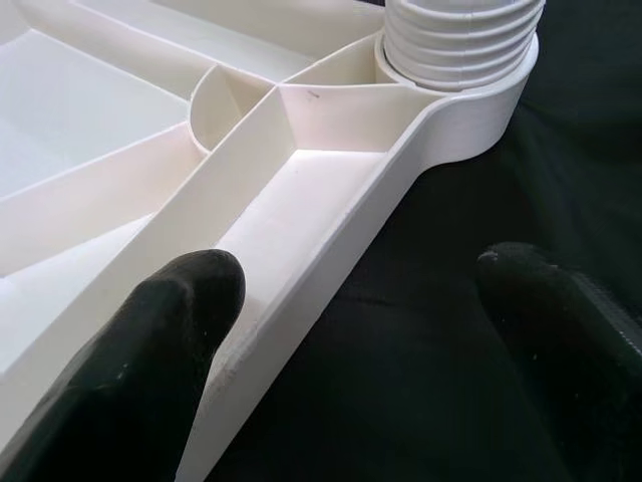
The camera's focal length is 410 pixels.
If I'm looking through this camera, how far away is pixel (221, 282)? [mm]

85mm.

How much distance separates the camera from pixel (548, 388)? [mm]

73mm.

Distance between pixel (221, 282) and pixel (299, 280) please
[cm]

3.5cm.

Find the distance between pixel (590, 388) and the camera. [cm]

6.2cm.

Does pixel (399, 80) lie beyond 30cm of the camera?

No.

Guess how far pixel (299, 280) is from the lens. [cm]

11.7cm.

